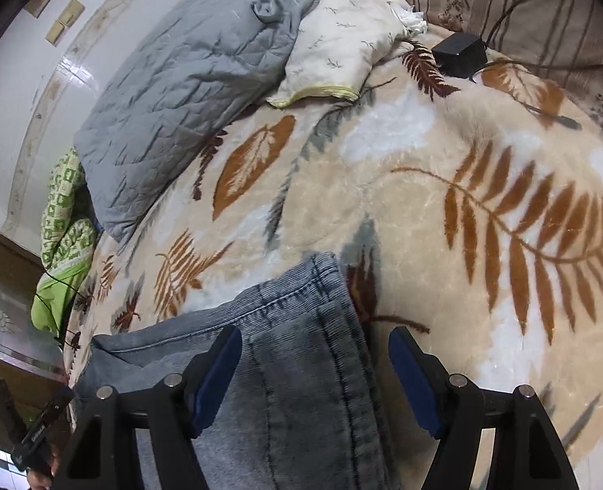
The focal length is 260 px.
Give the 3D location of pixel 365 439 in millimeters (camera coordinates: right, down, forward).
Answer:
(33, 103, 104)

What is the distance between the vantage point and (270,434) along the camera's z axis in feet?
0.396

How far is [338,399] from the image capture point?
0.127 meters

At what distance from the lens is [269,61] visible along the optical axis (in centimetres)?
31.4

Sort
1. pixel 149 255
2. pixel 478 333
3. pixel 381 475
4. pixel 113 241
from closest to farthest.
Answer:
1. pixel 381 475
2. pixel 478 333
3. pixel 149 255
4. pixel 113 241

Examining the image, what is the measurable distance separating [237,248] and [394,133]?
7.32 inches

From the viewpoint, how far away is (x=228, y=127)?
0.414m

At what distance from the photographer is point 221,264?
0.816ft

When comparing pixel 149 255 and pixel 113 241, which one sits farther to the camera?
pixel 113 241

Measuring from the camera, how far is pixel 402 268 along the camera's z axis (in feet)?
0.494

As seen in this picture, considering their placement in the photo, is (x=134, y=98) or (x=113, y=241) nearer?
(x=134, y=98)

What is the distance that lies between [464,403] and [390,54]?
390 millimetres

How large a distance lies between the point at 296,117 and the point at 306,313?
269 mm

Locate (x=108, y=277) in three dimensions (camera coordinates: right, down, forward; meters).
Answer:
(-0.471, 0.071, 0.492)

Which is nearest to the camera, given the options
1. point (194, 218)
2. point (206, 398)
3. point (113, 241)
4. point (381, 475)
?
point (206, 398)

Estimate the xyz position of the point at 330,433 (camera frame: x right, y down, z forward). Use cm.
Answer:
(1.5, 10.3, 11.2)

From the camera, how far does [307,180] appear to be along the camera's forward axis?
0.233m

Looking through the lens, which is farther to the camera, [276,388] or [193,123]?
[193,123]

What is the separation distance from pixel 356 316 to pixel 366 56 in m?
0.294

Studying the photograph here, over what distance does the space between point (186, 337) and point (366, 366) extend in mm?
174

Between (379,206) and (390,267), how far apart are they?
0.045 m

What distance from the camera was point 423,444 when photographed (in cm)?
9.3

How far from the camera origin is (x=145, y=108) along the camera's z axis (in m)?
0.361
